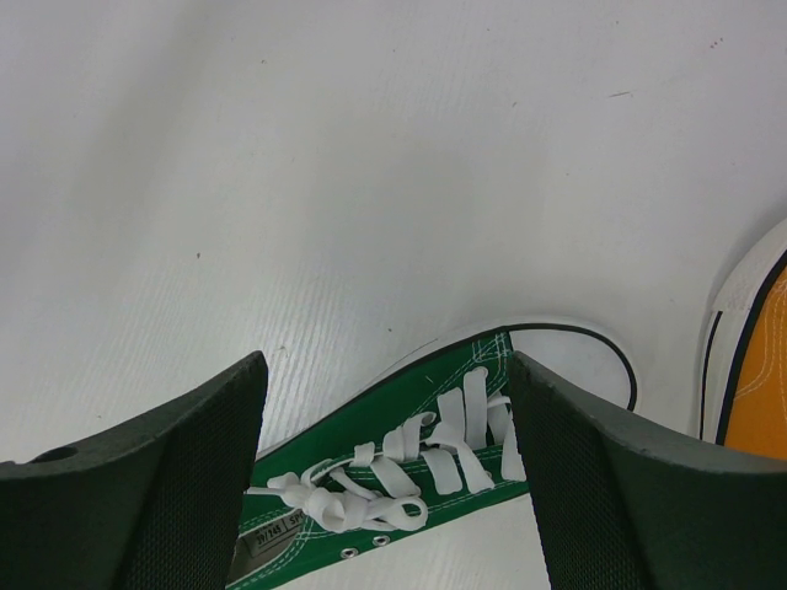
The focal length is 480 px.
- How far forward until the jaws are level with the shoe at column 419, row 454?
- Looks like 0.7 centimetres.
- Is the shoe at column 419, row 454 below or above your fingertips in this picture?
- In the picture, the shoe at column 419, row 454 is below the fingertips.
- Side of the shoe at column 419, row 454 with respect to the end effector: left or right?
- Right, as far as I can tell.
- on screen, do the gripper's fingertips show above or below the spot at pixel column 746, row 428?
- In the image, the gripper's fingertips are above the spot at pixel column 746, row 428.
